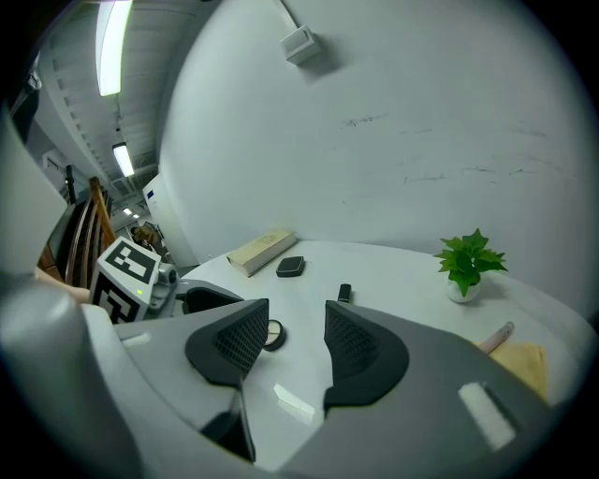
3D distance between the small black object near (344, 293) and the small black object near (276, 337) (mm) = 132
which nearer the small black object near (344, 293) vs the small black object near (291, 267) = small black object near (344, 293)
